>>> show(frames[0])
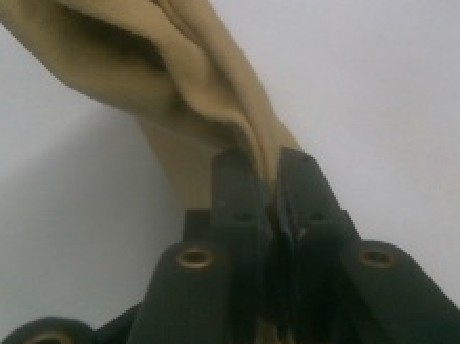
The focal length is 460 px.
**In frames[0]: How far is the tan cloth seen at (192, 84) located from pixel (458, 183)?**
Estimated: 25.7 cm.

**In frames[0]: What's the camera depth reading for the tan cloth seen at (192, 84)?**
It's roughly 10.0 cm from the lens.

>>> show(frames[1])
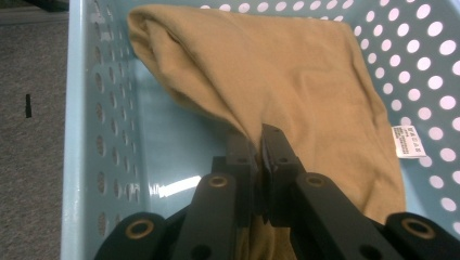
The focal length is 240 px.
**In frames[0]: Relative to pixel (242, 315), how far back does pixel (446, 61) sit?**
by 29.1 cm

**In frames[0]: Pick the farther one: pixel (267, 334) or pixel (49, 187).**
Pixel (49, 187) is more distant.

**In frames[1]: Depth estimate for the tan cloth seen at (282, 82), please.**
Somewhere near 17.0 cm.

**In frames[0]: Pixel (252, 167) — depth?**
10.3 cm from the camera.

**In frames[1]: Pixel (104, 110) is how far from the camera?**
The camera is 10.7 cm from pixel (104, 110).

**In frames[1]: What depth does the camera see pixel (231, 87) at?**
The depth is 10.2 cm.

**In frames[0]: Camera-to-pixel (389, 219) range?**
26.8 cm or so.

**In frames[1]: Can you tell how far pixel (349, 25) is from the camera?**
20.7 cm, roughly.

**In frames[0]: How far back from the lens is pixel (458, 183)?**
About 30.1 cm.

